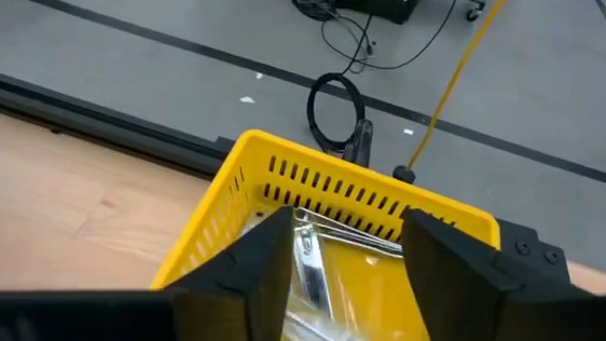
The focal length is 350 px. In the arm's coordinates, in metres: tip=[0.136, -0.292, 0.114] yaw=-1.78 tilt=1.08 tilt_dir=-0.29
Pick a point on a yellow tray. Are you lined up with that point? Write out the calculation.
Yellow tray: pixel (275, 174)
Spot straight below the gripper: (301, 323)
Gap right in the picture ≈ -0.022 m
Gap up in the picture ≈ 0.067 m
Picture right, in the arm's axes = (cos(yaw), sin(yaw)) = (cos(-1.78), sin(-1.78)) = (-0.208, -0.978)
Picture up, in the arm's axes = (-sin(yaw), cos(yaw)) = (0.978, -0.208)
Move = gap right × picture right + gap up × picture up = -0.022 × (-0.208, -0.978) + 0.067 × (0.978, -0.208) = (0.070, 0.008) m
Target = tip + move = (0.136, -0.292) + (0.070, 0.008) = (0.206, -0.284) m
Distance to move = √(0.070² + 0.008²) = 0.070 m
Lined up (within 0.02 m)? 0.070 ≥ 0.02, so no
